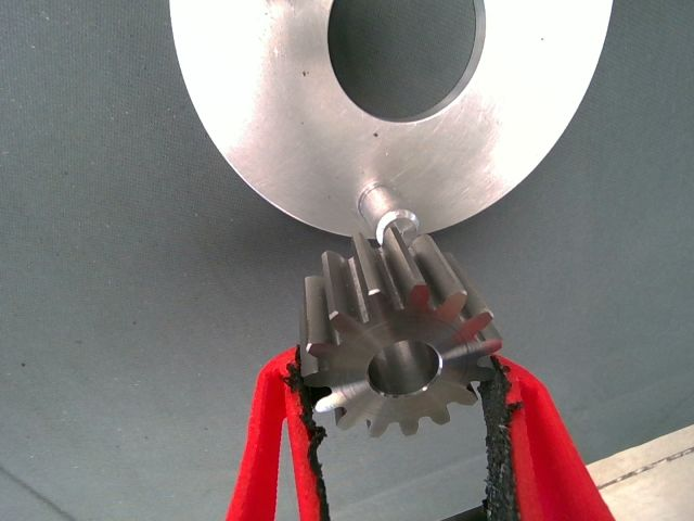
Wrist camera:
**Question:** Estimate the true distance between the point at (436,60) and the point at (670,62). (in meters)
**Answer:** 0.10

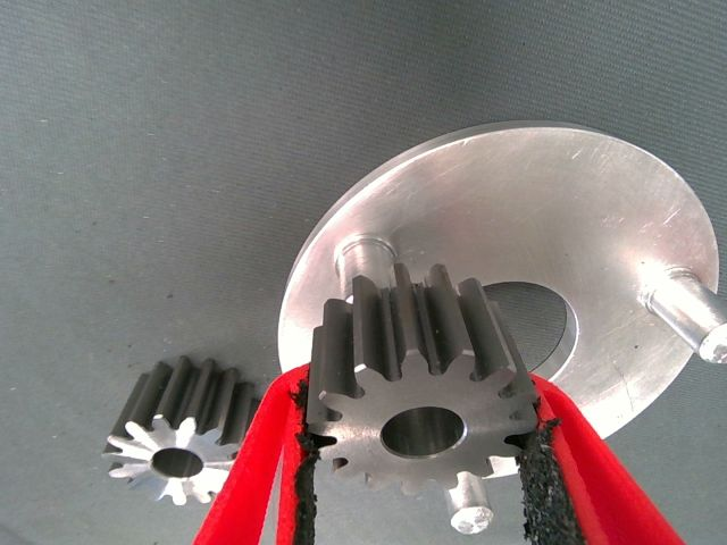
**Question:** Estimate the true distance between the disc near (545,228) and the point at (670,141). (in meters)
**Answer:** 0.04

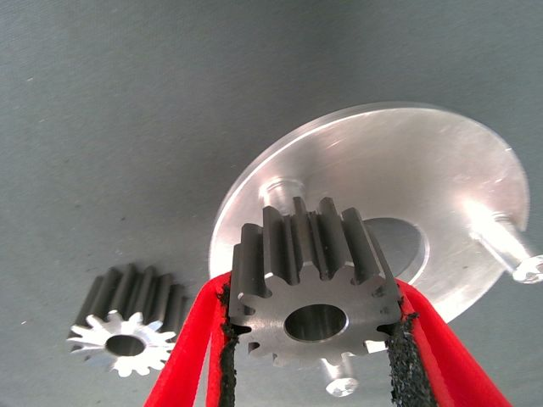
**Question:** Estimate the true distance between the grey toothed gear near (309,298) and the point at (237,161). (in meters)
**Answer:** 0.06

